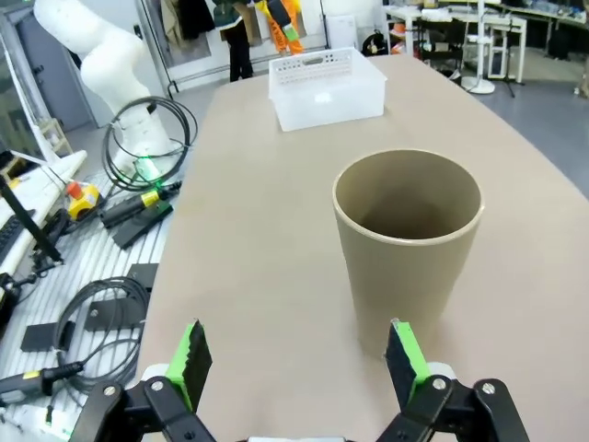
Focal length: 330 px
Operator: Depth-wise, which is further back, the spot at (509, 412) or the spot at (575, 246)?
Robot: Of the spot at (509, 412) and the spot at (575, 246), the one sitting further away is the spot at (575, 246).
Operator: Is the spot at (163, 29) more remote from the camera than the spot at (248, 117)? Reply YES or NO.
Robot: YES
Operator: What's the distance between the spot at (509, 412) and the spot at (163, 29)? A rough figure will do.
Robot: Measured in 3D, the distance from the spot at (509, 412) to the spot at (163, 29) is 162 inches.
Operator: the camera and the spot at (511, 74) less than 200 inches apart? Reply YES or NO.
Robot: YES
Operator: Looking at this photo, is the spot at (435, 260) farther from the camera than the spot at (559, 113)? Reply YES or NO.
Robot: NO
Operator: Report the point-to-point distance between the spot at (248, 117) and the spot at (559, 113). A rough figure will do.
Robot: The spot at (248, 117) and the spot at (559, 113) are 115 inches apart.
